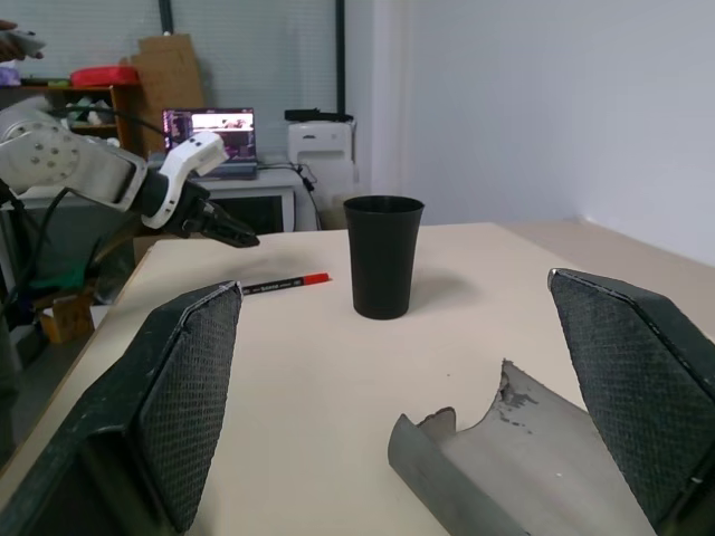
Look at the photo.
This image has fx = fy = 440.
Give me the range from the camera to the point at (57, 164).
[A] 0.255 m
[B] 0.380 m
B
how far the point at (359, 471) from the point at (221, 487)
[A] 0.037 m
[B] 0.017 m
[C] 0.178 m
[D] 0.082 m
D
Tell me the distance from the camera to the point at (221, 487).
[A] 0.498 m
[B] 1.897 m
[C] 0.255 m
[D] 0.972 m
C
The point at (197, 211) — depth?
[A] 0.911 m
[B] 0.490 m
B
Tell me which of the point at (216, 143) and the point at (26, 156) sits nearer to the lens.
[A] the point at (26, 156)
[B] the point at (216, 143)
A
From the point at (569, 288), how far is the point at (216, 143)?
[A] 0.445 m
[B] 0.722 m
A
Find out if the point at (569, 288) is farther than 0.22 m from the camera
[A] No
[B] Yes
A
Work out how far the point at (359, 471) is from the camera's viewpoint.
[A] 0.267 m
[B] 0.179 m
[C] 0.398 m
[D] 0.120 m
A
